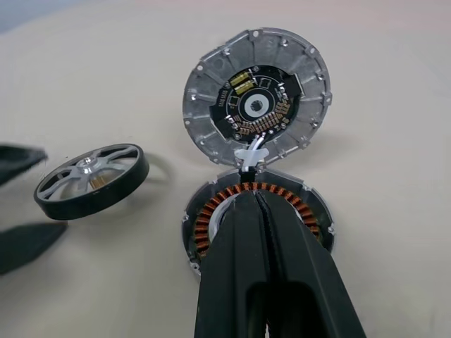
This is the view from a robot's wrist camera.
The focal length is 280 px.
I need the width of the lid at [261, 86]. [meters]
Roughly 0.089 meters.
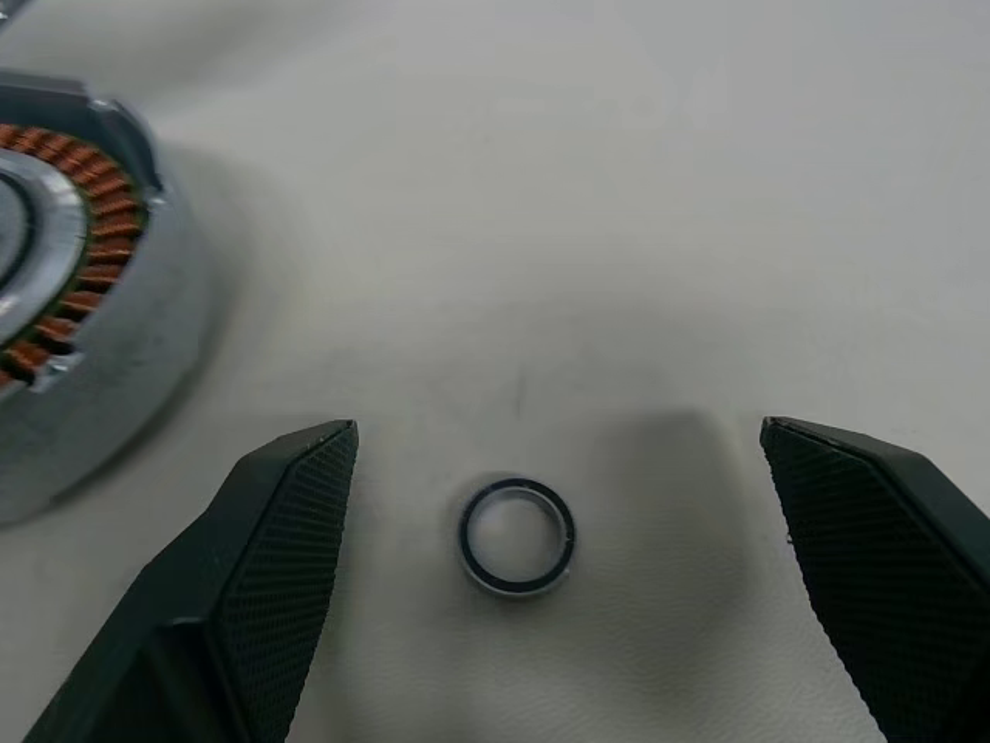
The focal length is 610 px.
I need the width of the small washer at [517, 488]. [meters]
Roughly 0.019 meters.
